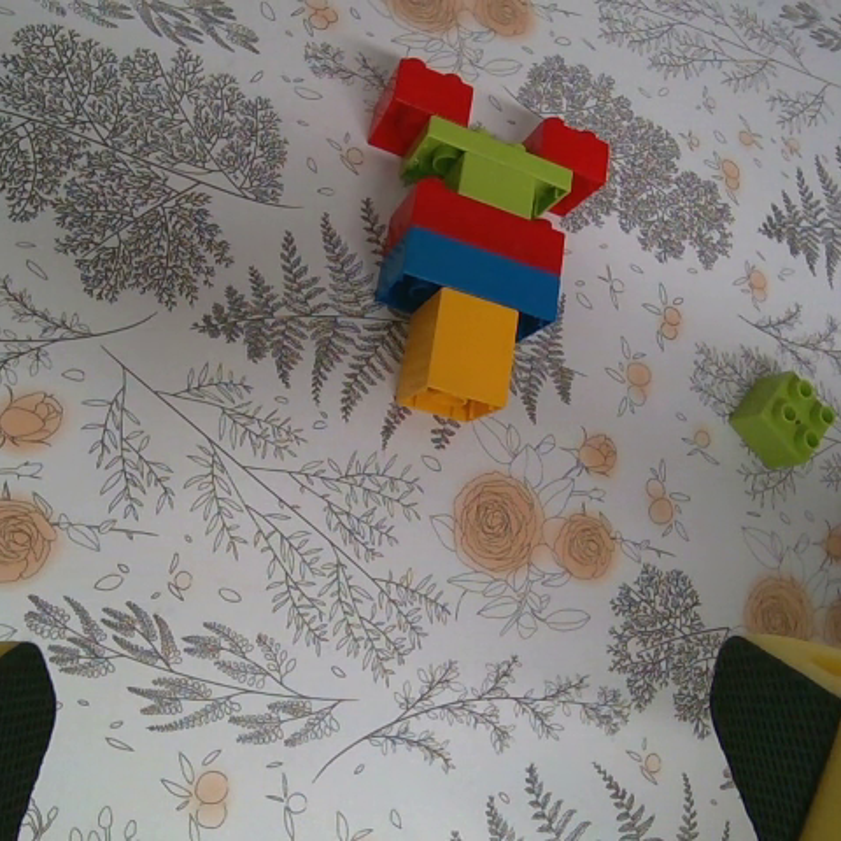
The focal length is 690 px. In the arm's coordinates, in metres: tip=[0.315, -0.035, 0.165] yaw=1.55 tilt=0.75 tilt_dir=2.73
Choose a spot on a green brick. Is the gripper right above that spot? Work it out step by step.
Green brick: at (778, 419)
Where the gripper would land: (231, 618)
Error right in the image ≈ 0.233 m
Error up in the image ≈ 0.079 m
Image right, in the arm's axes = (cos(yaw), sin(yaw)) = (cos(1.55), sin(1.55)) = (0.021, 1.000)
Image up, in the arm's axes = (-sin(yaw), cos(yaw)) = (-1.000, 0.021)
Move = error right × image right + error up × image up = 0.233 × (0.021, 1.000) + 0.079 × (-1.000, 0.021) = (-0.074, 0.235) m
Goal = tip + move = (0.315, -0.035) + (-0.074, 0.235) = (0.241, 0.200) m
Distance to move = √((-0.074)² + 0.235²) = 0.246 m
Lined up (within 0.02 m)? 0.246 ≥ 0.02, so no
